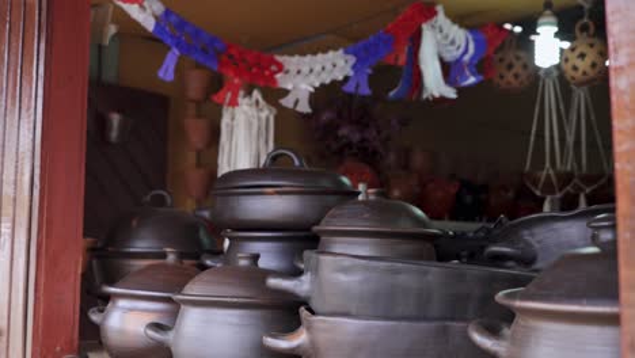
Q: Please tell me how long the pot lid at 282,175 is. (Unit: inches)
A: Around 10.0 in long.
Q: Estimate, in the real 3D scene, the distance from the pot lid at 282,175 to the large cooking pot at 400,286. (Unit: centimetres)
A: It's about 40.9 cm.
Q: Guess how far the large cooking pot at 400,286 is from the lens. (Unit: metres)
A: Approximately 1.967 m.
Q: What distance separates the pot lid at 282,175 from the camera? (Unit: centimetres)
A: The pot lid at 282,175 sits about 226.2 cm away.
